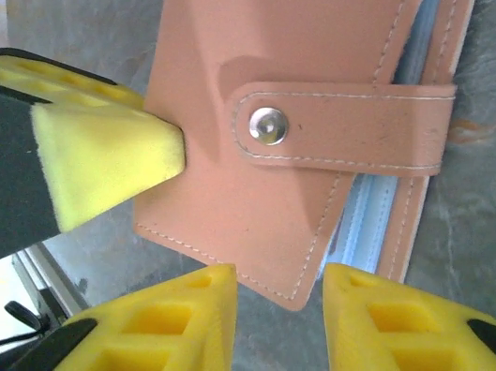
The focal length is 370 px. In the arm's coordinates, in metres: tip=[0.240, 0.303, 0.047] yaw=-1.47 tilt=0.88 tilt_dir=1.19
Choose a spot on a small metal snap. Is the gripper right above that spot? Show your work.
Small metal snap: pixel (268, 125)
Going straight down, the gripper lands at: (311, 267)
Offset right in the image ≈ -0.004 m
Offset up in the image ≈ 0.040 m
Image right, in the arm's axes = (cos(yaw), sin(yaw)) = (cos(-1.47), sin(-1.47)) = (0.101, -0.995)
Image up, in the arm's axes = (-sin(yaw), cos(yaw)) = (0.995, 0.101)
Move = offset right × image right + offset up × image up = -0.004 × (0.101, -0.995) + 0.040 × (0.995, 0.101) = (0.039, 0.008) m
New position = tip + move = (0.240, 0.303) + (0.039, 0.008) = (0.279, 0.311) m
Length of the move = √(0.039² + 0.008²) = 0.040 m
Lined up (within 0.02 m)? 0.040 ≥ 0.02, so no
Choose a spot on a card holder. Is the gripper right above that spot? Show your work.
Card holder: pixel (287, 20)
Going straight down, the gripper lands at: (311, 267)
Offset right in the image ≈ -0.001 m
Offset up in the image ≈ 0.065 m
Image right, in the arm's axes = (cos(yaw), sin(yaw)) = (cos(-1.47), sin(-1.47)) = (0.101, -0.995)
Image up, in the arm's axes = (-sin(yaw), cos(yaw)) = (0.995, 0.101)
Move = offset right × image right + offset up × image up = -0.001 × (0.101, -0.995) + 0.065 × (0.995, 0.101) = (0.065, 0.008) m
New position = tip + move = (0.240, 0.303) + (0.065, 0.008) = (0.305, 0.311) m
Length of the move = √(0.065² + 0.008²) = 0.065 m
Lined up (within 0.02 m)? 0.065 ≥ 0.02, so no
